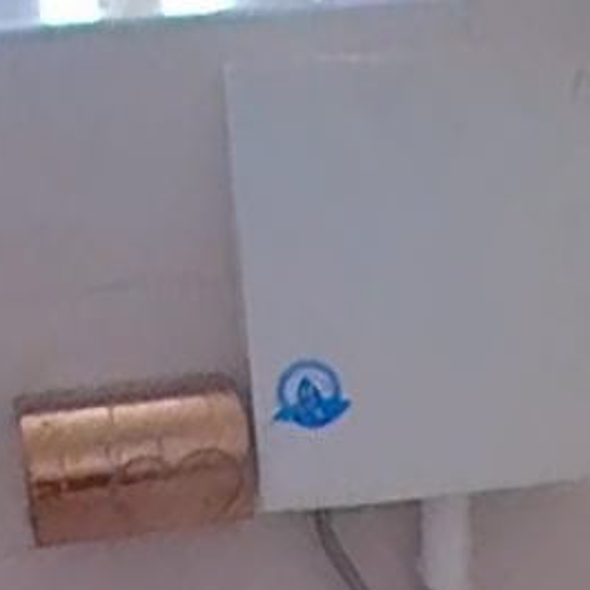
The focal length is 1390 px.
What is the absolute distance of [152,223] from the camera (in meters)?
1.677

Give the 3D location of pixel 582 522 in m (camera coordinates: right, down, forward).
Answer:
(0.292, 0.231, 1.405)

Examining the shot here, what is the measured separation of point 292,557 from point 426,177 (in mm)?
383

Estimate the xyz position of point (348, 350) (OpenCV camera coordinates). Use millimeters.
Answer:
(50, 52, 1292)

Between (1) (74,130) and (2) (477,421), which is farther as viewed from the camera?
(1) (74,130)

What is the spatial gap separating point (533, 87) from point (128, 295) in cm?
64.6

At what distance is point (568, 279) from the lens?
4.399 ft

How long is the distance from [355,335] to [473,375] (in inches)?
5.02

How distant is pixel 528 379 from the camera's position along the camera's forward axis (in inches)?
53.18

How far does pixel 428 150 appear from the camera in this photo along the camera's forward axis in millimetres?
1286

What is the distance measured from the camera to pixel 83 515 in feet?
4.160

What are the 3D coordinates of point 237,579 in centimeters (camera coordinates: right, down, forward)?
(-5.6, 27.6, 132.9)

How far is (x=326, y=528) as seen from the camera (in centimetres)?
132.9

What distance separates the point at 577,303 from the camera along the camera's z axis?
1348mm

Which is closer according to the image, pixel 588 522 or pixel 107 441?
pixel 107 441

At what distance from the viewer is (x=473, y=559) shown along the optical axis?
1374 mm

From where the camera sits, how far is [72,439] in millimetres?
1233

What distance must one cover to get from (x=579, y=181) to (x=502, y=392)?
21.1 cm

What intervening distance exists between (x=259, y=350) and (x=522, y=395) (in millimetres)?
267

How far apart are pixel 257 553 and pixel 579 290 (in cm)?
40.0
